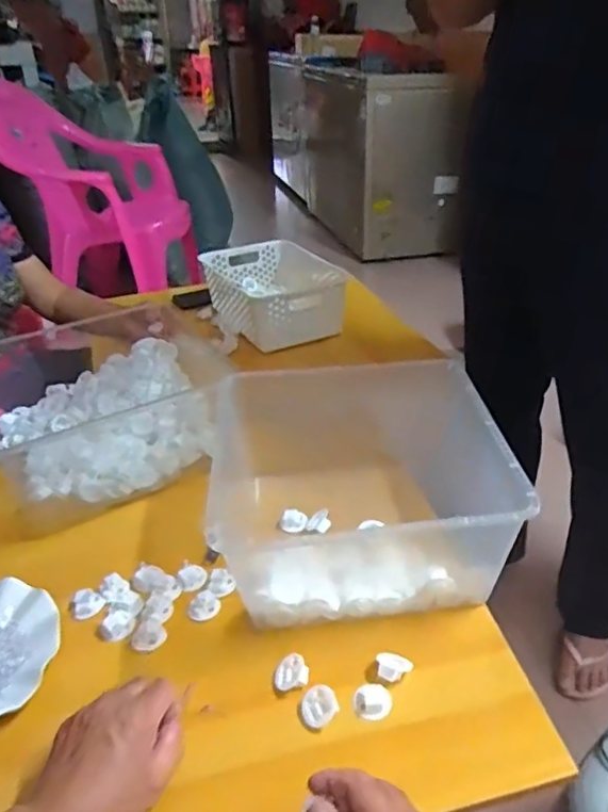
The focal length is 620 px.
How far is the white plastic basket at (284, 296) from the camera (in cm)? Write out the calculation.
Edges: (204, 276), (350, 276)
Physical size ≈ 29.3 cm
Size in the image = 350 − 204 = 146 px
Distance = focal length × physical size ÷ size in the image = 620 × 29.3 ÷ 146 = 124.4 cm
